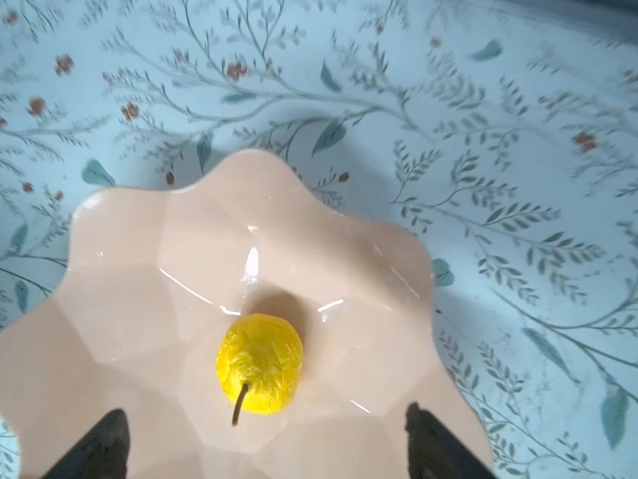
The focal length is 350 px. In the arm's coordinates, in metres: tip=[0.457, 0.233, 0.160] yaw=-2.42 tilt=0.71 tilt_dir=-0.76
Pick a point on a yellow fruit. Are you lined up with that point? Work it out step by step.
Yellow fruit: at (258, 358)
Spot straight below the gripper: (280, 374)
Error right in the picture ≈ -0.012 m
Error up in the picture ≈ 0.008 m
Picture right, in the arm's axes = (cos(yaw), sin(yaw)) = (cos(-2.42), sin(-2.42)) = (-0.751, -0.661)
Picture up, in the arm's axes = (-sin(yaw), cos(yaw)) = (0.661, -0.751)
Move = error right * picture right + error up * picture up = -0.012 * (-0.751, -0.661) + 0.008 * (0.661, -0.751) = (0.014, 0.002) m
Target = tip + move = (0.457, 0.233) + (0.014, 0.002) = (0.471, 0.235) m
Distance to move = sqrt(0.014^2 + 0.002^2) = 0.014 m
Lined up (within 0.02 m)? 0.014 < 0.02, so yes
